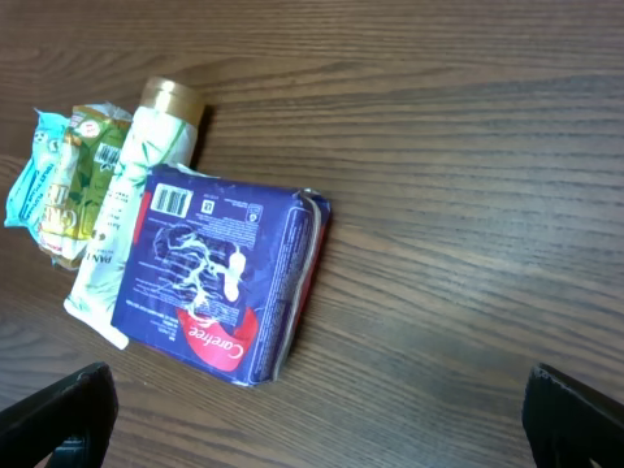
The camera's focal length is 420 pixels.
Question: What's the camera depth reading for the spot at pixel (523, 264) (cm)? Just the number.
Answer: 24.9

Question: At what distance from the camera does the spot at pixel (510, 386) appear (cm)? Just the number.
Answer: 24.4

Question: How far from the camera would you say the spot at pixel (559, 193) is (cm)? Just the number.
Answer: 24.6

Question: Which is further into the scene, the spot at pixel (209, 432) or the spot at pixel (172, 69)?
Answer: spot at pixel (172, 69)

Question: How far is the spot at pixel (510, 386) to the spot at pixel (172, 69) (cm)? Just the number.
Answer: 36.7

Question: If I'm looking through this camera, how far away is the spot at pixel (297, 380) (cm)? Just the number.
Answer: 29.6

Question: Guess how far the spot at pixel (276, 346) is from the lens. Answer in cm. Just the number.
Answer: 25.7

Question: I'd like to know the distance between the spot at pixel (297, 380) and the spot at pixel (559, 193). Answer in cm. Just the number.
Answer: 20.8

